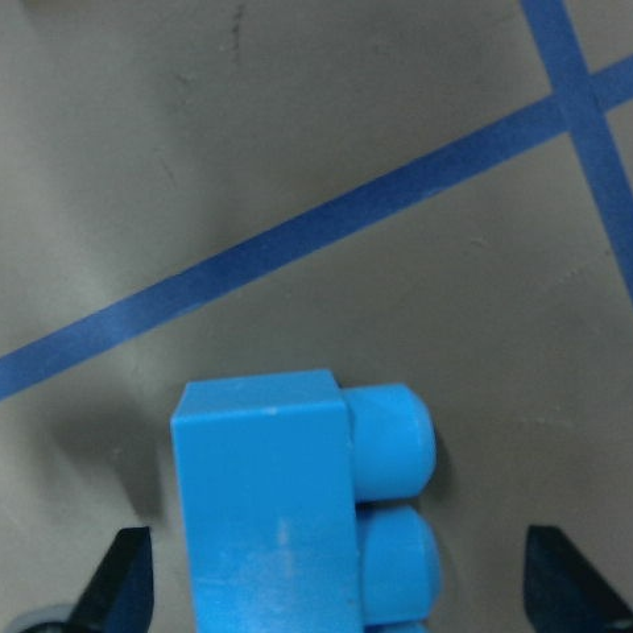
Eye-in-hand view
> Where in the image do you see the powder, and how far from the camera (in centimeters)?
The camera can't see the powder from here.
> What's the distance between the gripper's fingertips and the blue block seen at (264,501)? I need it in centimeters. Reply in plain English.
The gap from the gripper tips to the blue block seen at (264,501) is around 3.9 centimetres.
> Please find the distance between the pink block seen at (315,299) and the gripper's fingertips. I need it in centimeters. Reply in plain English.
This image doesn't seem to have a pink block in it.
